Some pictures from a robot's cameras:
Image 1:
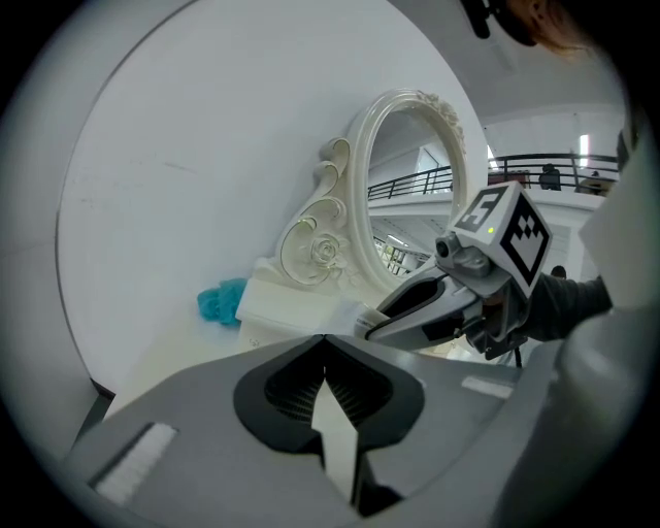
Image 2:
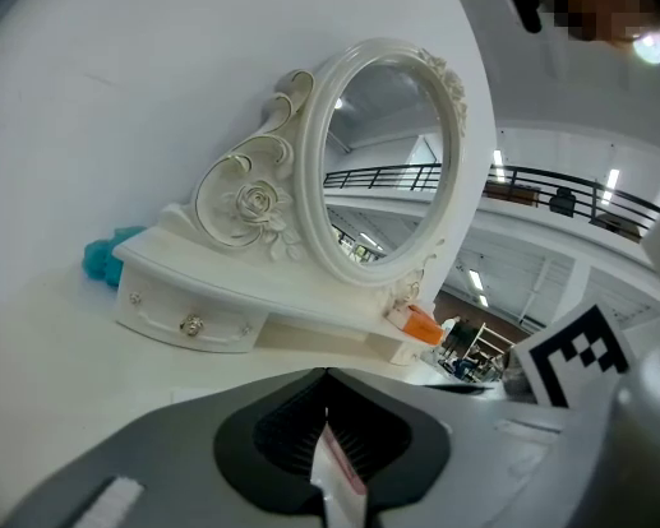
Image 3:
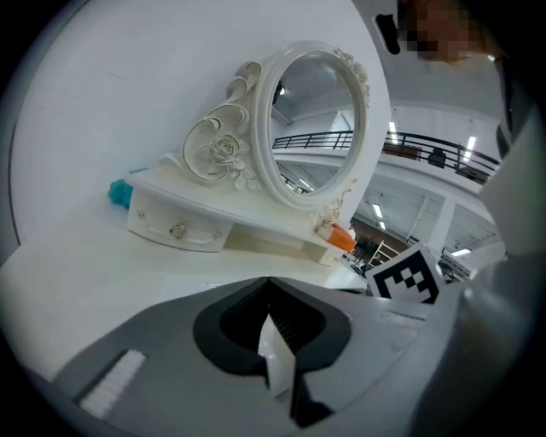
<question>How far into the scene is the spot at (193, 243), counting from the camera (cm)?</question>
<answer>19.5cm</answer>
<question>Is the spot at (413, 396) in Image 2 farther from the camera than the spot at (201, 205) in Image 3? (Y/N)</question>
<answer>N</answer>
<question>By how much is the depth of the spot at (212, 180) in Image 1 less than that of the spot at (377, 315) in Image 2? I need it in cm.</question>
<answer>29.7cm</answer>
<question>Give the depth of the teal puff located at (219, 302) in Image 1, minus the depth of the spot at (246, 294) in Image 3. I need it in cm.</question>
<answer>17.0cm</answer>
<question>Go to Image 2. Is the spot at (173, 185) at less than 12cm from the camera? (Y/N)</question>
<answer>N</answer>
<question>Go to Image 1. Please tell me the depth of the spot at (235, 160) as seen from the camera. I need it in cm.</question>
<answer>25.1cm</answer>
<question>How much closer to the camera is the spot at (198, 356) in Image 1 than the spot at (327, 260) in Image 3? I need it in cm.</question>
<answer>32.3cm</answer>
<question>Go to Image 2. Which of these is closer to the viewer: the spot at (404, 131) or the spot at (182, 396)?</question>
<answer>the spot at (182, 396)</answer>
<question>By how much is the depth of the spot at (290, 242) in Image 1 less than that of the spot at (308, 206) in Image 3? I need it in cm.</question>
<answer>16.3cm</answer>
